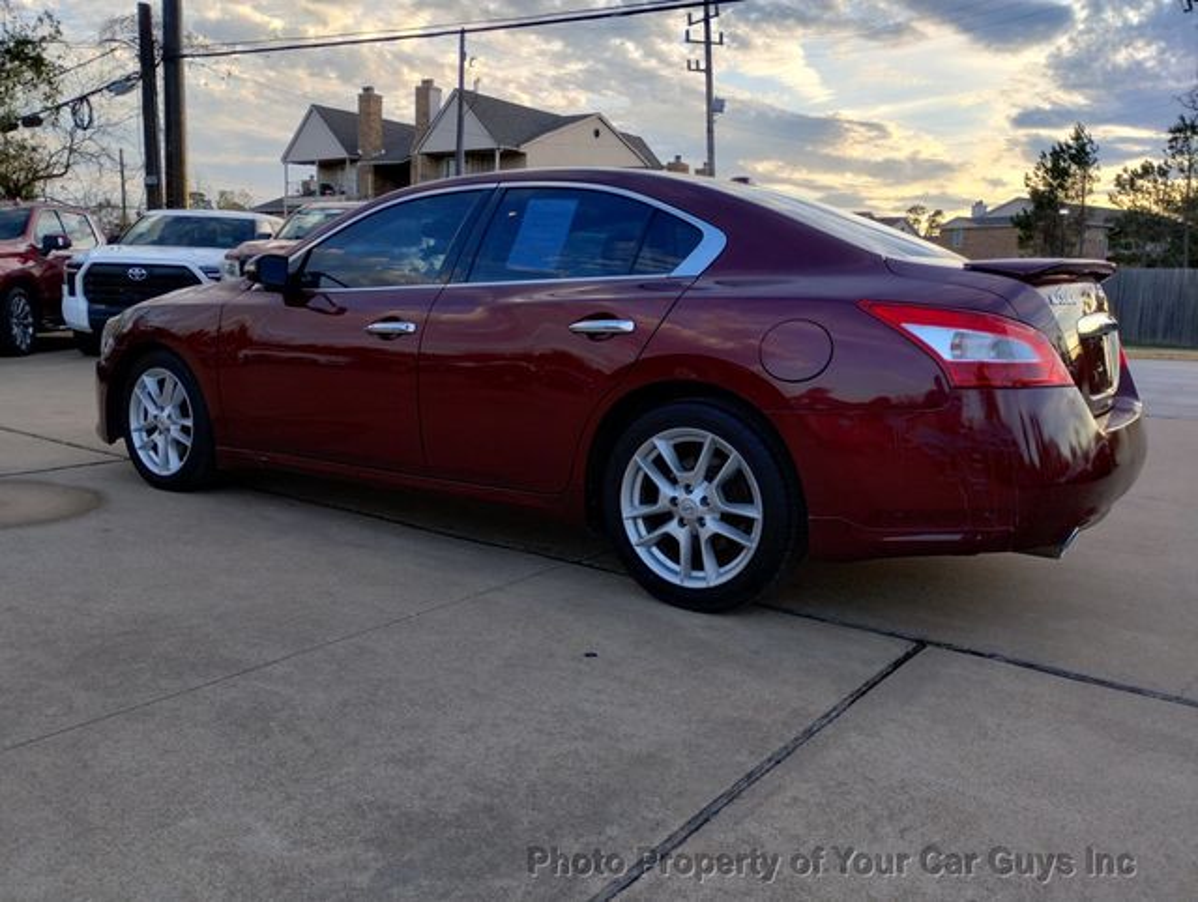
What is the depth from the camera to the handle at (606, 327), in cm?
304.3
